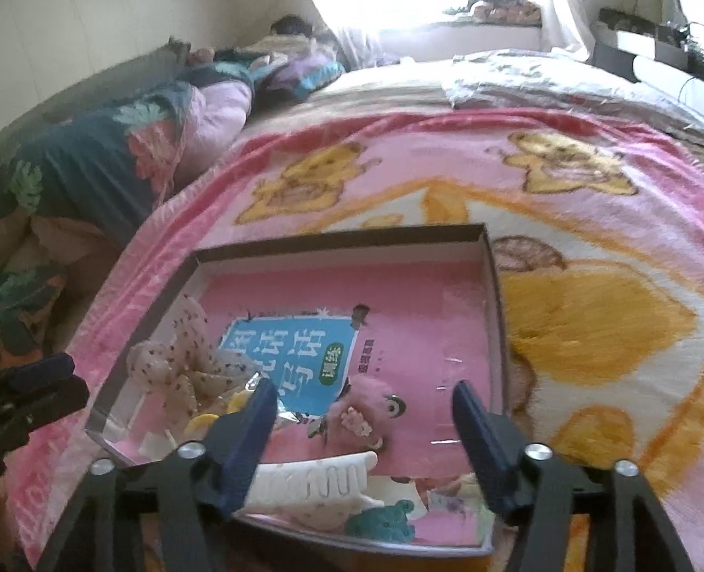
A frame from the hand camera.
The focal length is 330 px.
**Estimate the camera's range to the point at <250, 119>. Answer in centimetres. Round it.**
Maybe 109 centimetres.

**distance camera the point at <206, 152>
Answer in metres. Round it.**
The camera is 0.67 metres from the point at <206, 152>.

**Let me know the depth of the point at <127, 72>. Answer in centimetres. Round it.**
I'd estimate 120 centimetres.

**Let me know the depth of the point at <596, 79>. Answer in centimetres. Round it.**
The point at <596, 79> sits about 72 centimetres away.

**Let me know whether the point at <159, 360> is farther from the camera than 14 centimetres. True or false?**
True

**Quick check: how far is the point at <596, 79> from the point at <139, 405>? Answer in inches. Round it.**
It's about 55 inches.

